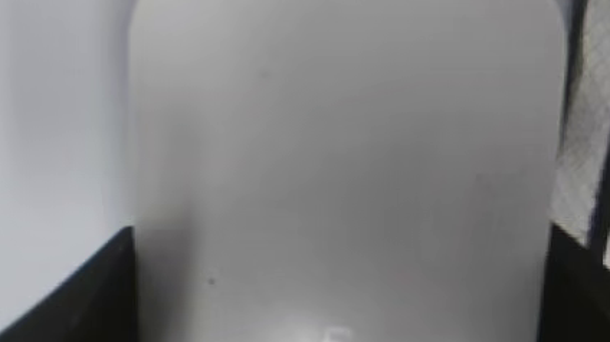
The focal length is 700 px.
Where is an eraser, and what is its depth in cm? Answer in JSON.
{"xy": [338, 119], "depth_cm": 9.8}
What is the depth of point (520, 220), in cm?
10.1
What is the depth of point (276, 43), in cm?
9.6
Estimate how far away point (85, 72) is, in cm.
13.6
